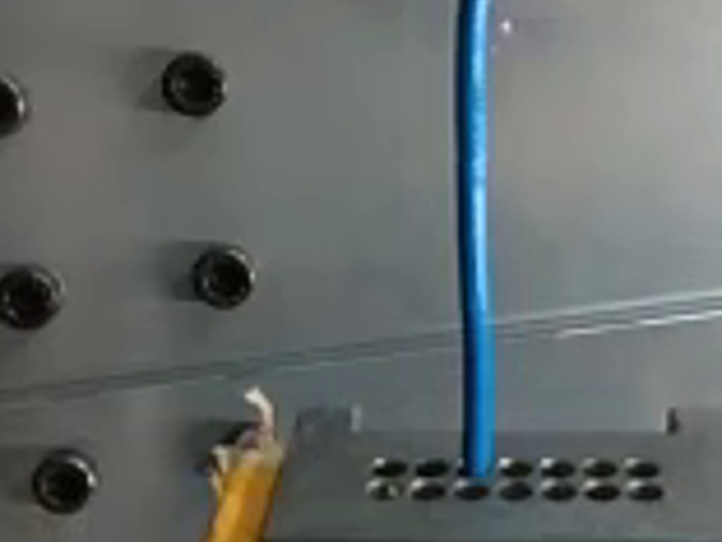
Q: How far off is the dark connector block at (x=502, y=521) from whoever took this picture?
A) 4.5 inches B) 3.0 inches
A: A
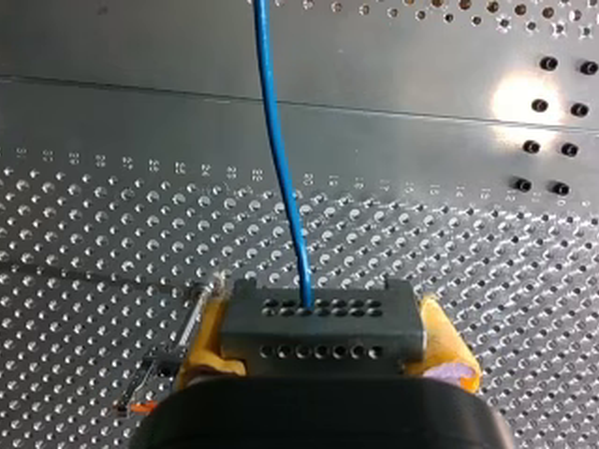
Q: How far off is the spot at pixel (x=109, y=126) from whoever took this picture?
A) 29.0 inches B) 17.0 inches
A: B
